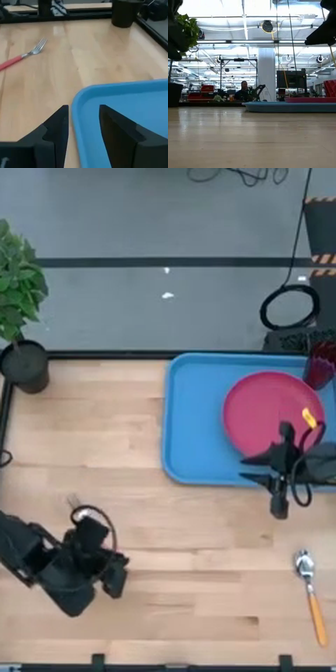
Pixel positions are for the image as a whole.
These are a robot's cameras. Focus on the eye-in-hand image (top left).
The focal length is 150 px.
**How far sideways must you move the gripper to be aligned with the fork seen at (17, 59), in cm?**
That's 15.0 cm to the left.

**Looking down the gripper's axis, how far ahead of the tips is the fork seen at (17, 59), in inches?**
About 12.4 in.

